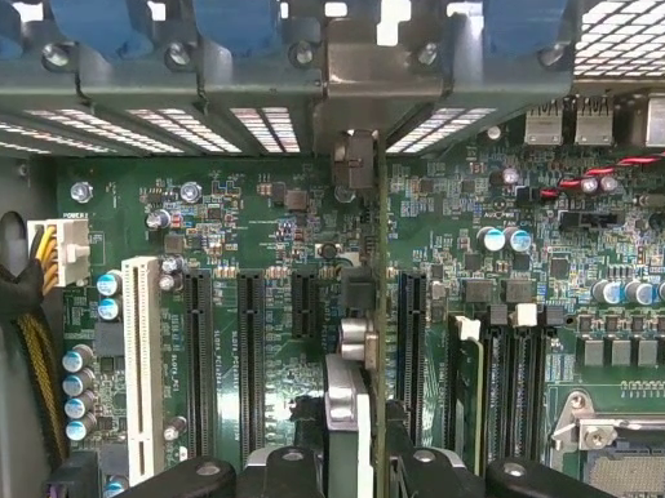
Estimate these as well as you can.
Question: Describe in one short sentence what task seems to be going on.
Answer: The gripper seems to be inserting or removing an expansion card inside a computer.

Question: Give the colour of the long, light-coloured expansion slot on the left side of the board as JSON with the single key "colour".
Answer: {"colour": "white"}

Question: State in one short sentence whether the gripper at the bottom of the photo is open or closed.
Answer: The gripper looks closed on an upright circuit card.

Question: How far back from the lens is the point at (262, 185)? Measure in inches. A rough figure will do. Write numbers in words.
Answer: Eight inches.

